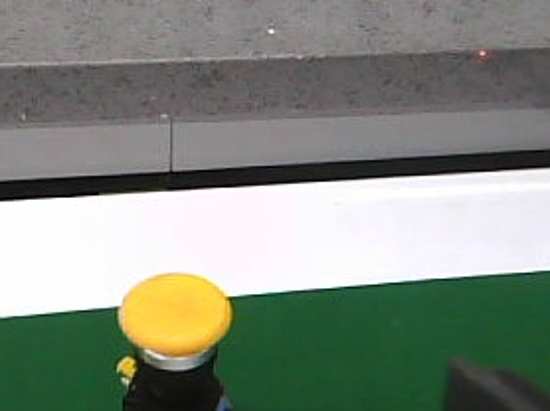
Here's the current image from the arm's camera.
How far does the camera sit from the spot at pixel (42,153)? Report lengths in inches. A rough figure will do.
About 23 in
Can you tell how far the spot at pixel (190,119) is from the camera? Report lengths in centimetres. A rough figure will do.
About 59 cm
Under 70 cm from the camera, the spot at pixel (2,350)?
Yes
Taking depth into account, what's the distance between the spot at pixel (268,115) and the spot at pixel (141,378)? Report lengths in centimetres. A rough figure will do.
About 29 cm
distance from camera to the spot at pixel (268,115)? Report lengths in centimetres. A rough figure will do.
About 60 cm
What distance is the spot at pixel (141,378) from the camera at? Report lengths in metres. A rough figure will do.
About 0.34 m
